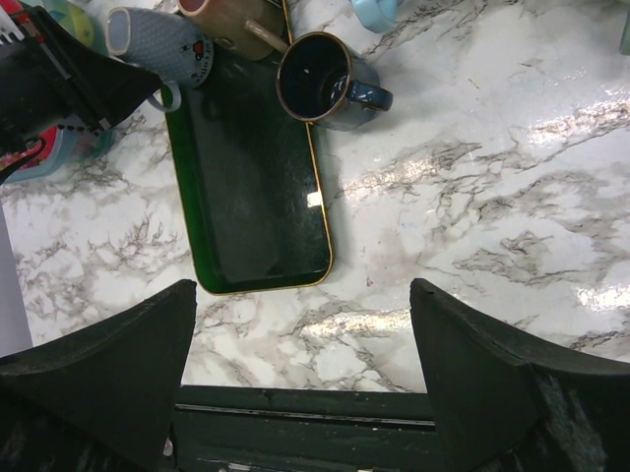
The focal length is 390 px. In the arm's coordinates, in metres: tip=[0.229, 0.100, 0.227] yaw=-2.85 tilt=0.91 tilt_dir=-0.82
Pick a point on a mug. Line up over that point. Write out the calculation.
Mug: at (327, 86)
Where the gripper would land: (434, 241)
Offset right in the picture ~ -0.088 m
Offset up in the picture ~ 0.139 m
Picture right, in the arm's axes = (cos(yaw), sin(yaw)) = (cos(-2.85), sin(-2.85)) = (-0.958, -0.287)
Picture up, in the arm's axes = (-sin(yaw), cos(yaw)) = (0.287, -0.958)
Move = offset right * picture right + offset up * picture up = -0.088 * (-0.958, -0.287) + 0.139 * (0.287, -0.958) = (0.124, -0.108) m
Target = tip + move = (0.229, 0.100) + (0.124, -0.108) = (0.353, -0.008) m
Distance to move = sqrt(0.124**2 + (-0.108)**2) = 0.164 m
Lined up already (within 0.02 m)? 0.164 >= 0.02, so no
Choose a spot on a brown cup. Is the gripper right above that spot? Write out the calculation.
Brown cup: at (248, 27)
Where the gripper would land: (434, 241)
Offset right in the picture ~ -0.147 m
Offset up in the picture ~ 0.191 m
Picture right, in the arm's axes = (cos(yaw), sin(yaw)) = (cos(-2.85), sin(-2.85)) = (-0.958, -0.287)
Picture up, in the arm's axes = (-sin(yaw), cos(yaw)) = (0.287, -0.958)
Move = offset right * picture right + offset up * picture up = -0.147 * (-0.958, -0.287) + 0.191 * (0.287, -0.958) = (0.196, -0.141) m
Target = tip + move = (0.229, 0.100) + (0.196, -0.141) = (0.425, -0.041) m
Distance to move = sqrt(0.196**2 + (-0.141)**2) = 0.241 m
Lined up (within 0.02 m)? 0.241 >= 0.02, so no
